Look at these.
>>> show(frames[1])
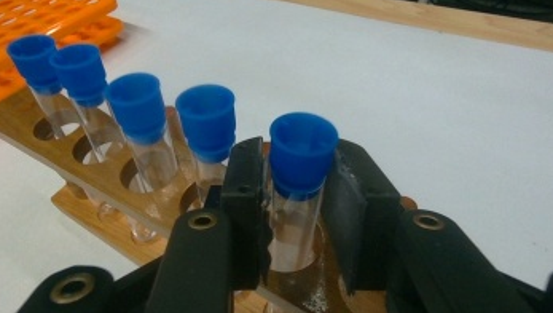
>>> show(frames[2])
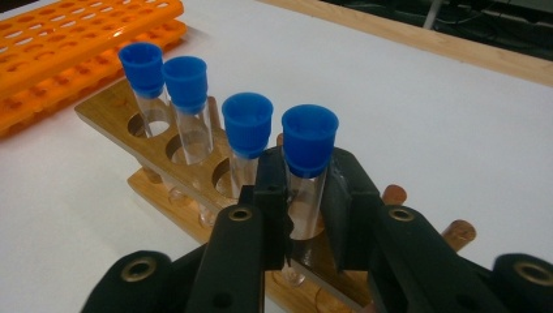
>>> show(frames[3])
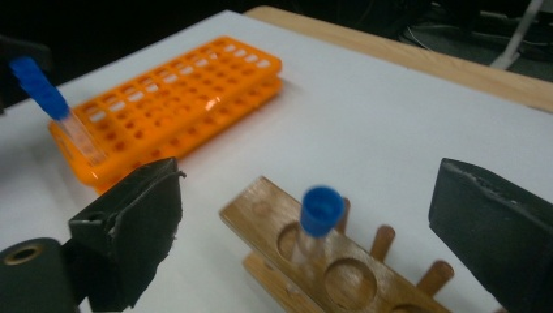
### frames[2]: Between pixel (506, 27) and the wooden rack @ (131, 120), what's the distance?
That's roughly 2111mm.

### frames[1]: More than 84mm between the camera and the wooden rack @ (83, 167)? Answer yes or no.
yes

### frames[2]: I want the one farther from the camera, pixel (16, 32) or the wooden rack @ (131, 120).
Pixel (16, 32) is the more distant one.

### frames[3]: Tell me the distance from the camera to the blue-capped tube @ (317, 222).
104mm or so.

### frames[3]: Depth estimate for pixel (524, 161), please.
Roughly 260mm from the viewpoint.

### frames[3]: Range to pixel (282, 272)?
That's 134mm.

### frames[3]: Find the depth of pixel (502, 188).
About 68mm from the camera.

